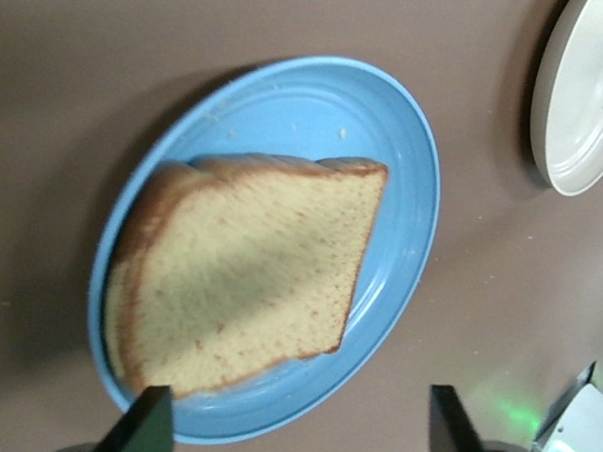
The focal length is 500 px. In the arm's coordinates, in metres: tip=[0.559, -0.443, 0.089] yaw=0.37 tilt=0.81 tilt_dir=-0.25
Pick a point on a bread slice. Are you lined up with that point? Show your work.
Bread slice: at (239, 252)
Where the gripper would land if it went straight down: (200, 299)
Offset right in the image ~ 0.021 m
Offset up in the image ~ 0.015 m
Image right, in the arm's axes = (cos(yaw), sin(yaw)) = (cos(0.37), sin(0.37)) = (0.932, 0.362)
Image up, in the arm's axes = (-sin(yaw), cos(yaw)) = (-0.362, 0.932)
Move = offset right * image right + offset up * image up = 0.021 * (0.932, 0.362) + 0.015 * (-0.362, 0.932) = (0.014, 0.022) m
New position = tip + move = (0.559, -0.443) + (0.014, 0.022) = (0.573, -0.421) m
Distance to move = sqrt(0.014**2 + 0.022**2) = 0.026 m
Lined up (within 0.02 m)? 0.026 >= 0.02, so no
